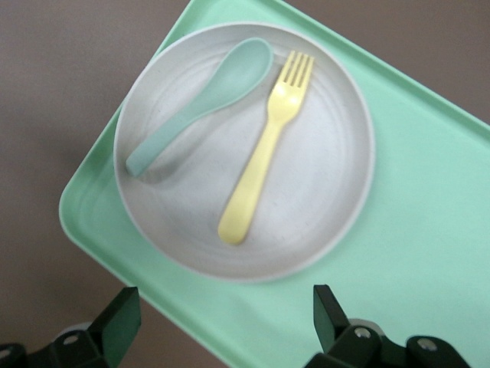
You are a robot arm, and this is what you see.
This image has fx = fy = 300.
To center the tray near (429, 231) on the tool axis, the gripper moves 155 mm to the right and 16 mm up.
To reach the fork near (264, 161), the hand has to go right.
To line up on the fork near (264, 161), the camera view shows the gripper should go up.
